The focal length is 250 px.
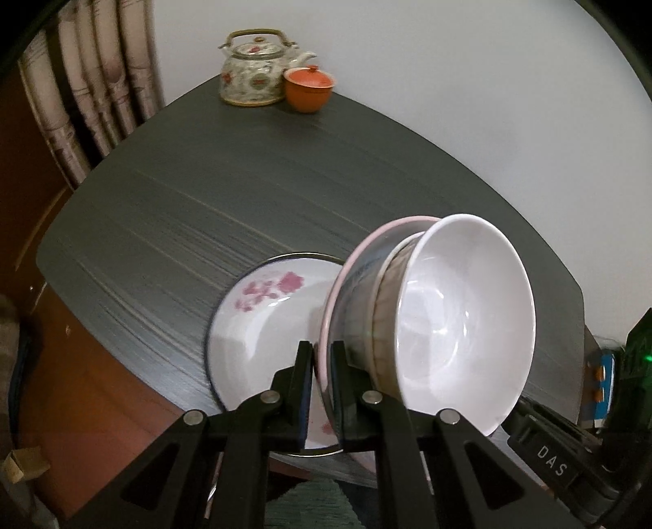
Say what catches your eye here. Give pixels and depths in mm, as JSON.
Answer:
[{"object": "white bowl", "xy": [461, 326], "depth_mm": 151}]

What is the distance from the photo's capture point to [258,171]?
306 millimetres

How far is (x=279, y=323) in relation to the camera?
23.5 centimetres

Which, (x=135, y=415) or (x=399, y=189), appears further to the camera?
(x=135, y=415)

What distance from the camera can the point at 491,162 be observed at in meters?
0.397

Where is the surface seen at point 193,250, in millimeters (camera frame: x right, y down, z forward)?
(-145, -33, 254)

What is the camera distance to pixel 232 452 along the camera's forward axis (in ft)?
0.172

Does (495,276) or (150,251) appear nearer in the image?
(495,276)

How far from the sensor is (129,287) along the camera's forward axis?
0.223 m

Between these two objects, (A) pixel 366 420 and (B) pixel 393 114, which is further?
(B) pixel 393 114

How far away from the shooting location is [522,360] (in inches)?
4.66

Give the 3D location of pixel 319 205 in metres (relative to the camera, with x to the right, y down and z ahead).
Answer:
(-0.005, -0.094, 0.309)

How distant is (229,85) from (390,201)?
1.113ft

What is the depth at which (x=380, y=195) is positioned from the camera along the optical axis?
33.8 cm

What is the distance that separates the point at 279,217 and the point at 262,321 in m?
0.129

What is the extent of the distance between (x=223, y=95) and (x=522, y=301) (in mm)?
510

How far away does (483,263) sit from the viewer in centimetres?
13.2

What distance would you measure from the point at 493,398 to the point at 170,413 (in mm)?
968
